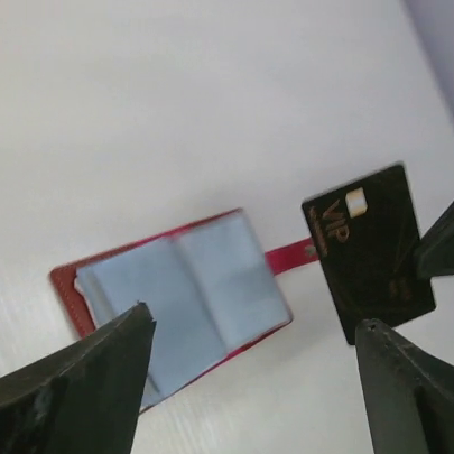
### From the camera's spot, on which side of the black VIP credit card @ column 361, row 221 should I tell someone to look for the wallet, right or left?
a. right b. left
b

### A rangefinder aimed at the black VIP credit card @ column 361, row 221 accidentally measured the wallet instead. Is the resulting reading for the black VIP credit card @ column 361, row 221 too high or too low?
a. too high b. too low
a

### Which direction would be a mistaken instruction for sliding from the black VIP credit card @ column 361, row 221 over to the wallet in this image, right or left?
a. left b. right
b

